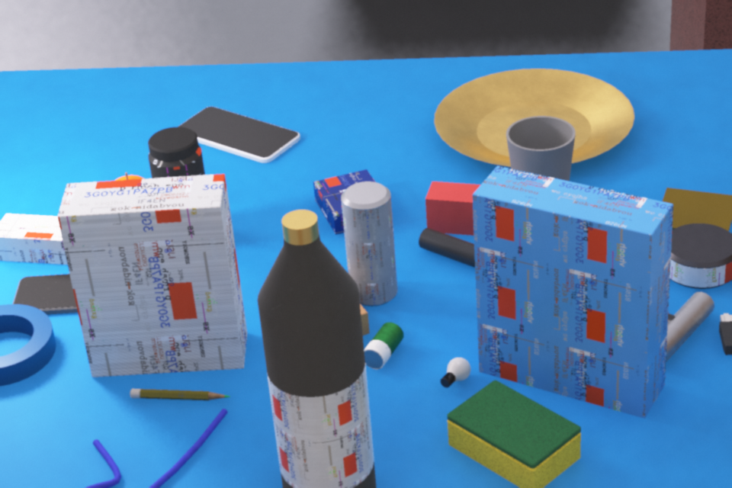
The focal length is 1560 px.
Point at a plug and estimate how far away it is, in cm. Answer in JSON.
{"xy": [726, 333], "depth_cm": 161.8}
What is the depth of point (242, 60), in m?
3.74
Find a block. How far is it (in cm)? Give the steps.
Position in the image: (451, 207)
Opposite edges: (449, 232), (453, 183)
Size in the image = sqrt((453 - 449)**2 + (232 - 183)**2) = 49 px
Physical size ~ 5.8 cm
Distance = focal length * physical size / size in the image = 1560 * 5.8 / 49 = 184.7 cm
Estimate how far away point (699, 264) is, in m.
1.69
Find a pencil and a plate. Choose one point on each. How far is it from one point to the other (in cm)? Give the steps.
Pencil: at (174, 394), depth ~ 160.7 cm
Plate: at (528, 94), depth ~ 207.6 cm
Difference in the image plane ~ 54.2 cm
Depth difference = 207.6 - 160.7 = 46.9 cm
Total distance = sqrt(difference in the image plane**2 + depth difference**2) = sqrt(54.2**2 + 46.9**2) = 71.7 cm
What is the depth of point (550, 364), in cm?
156.0
